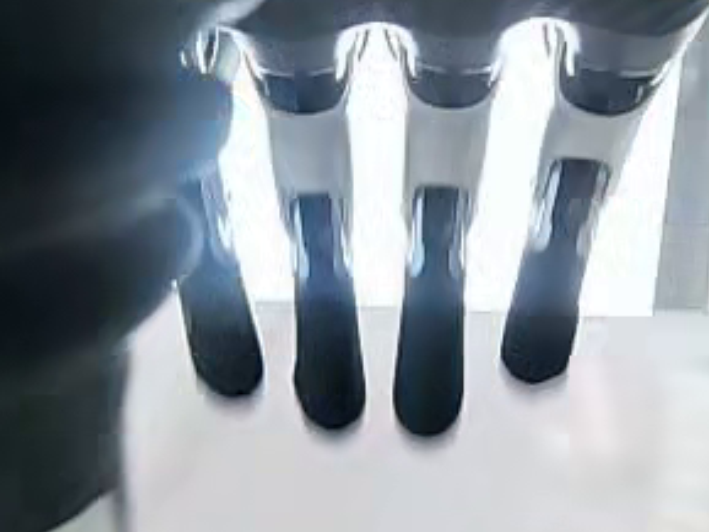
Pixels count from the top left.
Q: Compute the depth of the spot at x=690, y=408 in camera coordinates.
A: 82.1cm
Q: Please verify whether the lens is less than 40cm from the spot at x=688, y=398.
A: No
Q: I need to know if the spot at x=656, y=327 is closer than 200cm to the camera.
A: Yes
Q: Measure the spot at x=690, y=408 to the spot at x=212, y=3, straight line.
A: 86.9cm
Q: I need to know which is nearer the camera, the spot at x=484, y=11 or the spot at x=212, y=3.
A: The spot at x=212, y=3
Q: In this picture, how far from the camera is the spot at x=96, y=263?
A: 6.1cm
